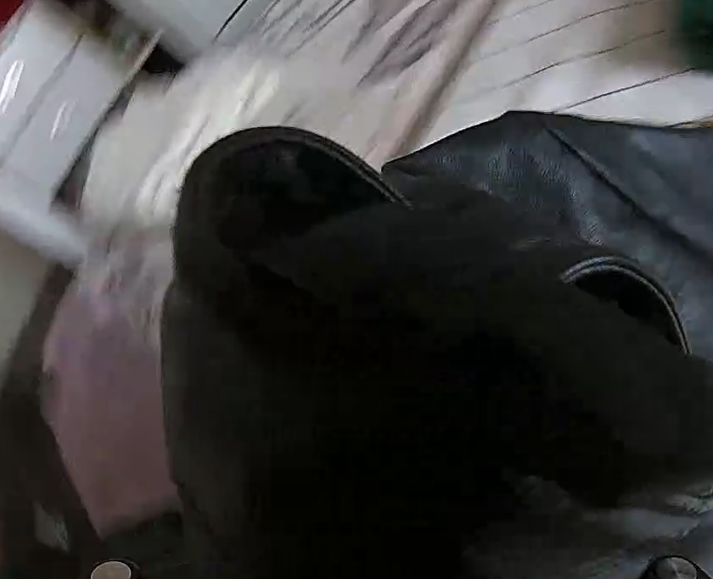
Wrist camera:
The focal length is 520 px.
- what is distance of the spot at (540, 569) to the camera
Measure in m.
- 0.062 meters
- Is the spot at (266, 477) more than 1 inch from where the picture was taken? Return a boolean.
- true
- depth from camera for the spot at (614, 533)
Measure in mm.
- 63 millimeters
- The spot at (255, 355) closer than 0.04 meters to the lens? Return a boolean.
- false
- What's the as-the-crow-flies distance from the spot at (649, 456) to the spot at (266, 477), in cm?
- 5.5 centimeters
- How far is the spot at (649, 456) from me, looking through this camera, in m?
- 0.060 meters
